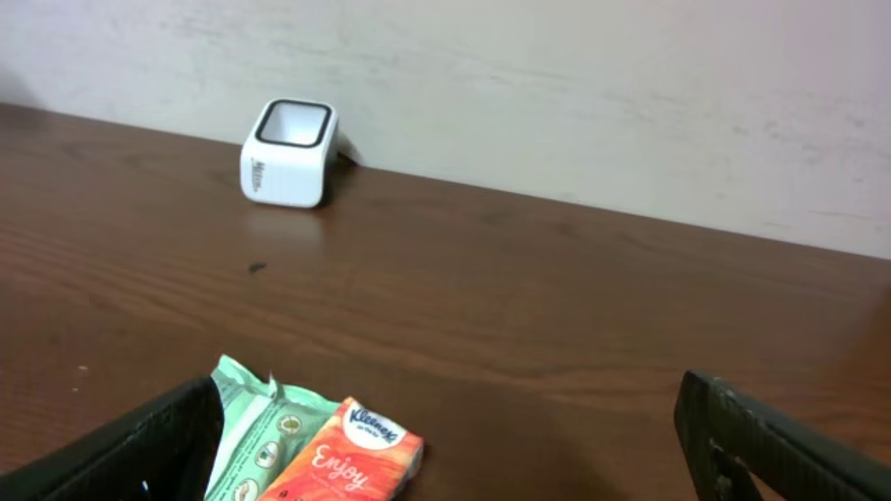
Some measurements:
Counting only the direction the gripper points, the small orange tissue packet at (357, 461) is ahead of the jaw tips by 8 cm.
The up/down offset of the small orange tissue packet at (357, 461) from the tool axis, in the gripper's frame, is 11 cm down.
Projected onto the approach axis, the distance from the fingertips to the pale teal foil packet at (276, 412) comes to 11 cm.
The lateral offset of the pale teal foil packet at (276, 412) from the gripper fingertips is 9 cm to the left.
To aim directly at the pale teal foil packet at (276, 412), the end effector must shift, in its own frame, down.
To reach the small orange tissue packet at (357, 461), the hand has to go left.
